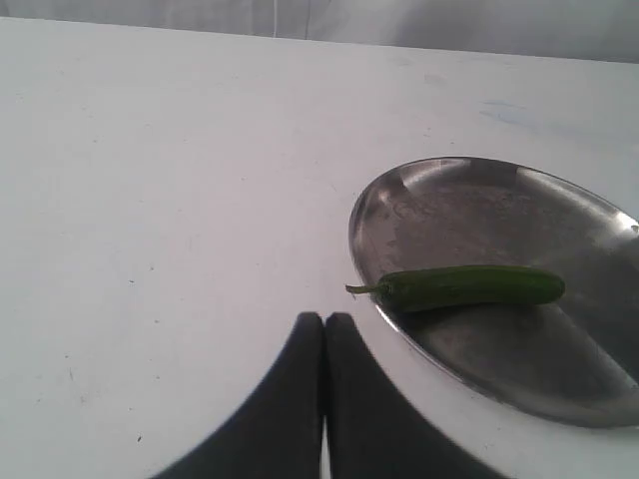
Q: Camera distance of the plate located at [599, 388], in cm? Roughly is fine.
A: 28
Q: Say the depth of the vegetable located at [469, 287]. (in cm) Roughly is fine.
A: 30
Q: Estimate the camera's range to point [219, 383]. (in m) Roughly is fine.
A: 0.24
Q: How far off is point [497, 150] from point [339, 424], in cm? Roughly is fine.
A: 48
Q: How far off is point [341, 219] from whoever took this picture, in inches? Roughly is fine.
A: 15
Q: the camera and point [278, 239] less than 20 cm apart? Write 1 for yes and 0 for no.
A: 0
